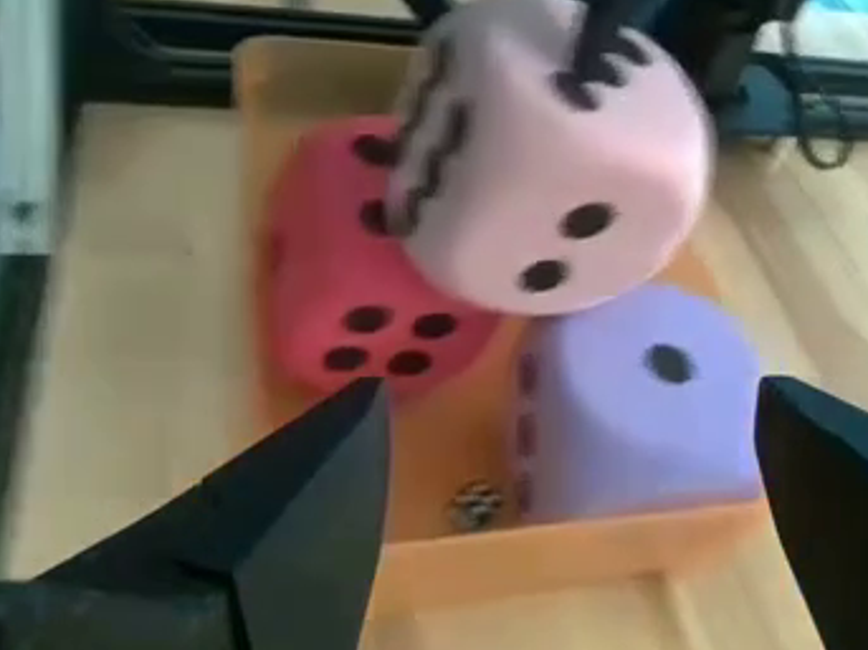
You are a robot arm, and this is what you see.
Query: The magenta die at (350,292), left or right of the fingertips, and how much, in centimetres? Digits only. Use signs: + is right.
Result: -6.4
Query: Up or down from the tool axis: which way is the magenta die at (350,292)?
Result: down
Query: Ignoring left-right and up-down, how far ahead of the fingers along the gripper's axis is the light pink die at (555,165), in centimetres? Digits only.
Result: 12.4
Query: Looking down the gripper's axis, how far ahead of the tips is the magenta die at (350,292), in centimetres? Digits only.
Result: 15.2
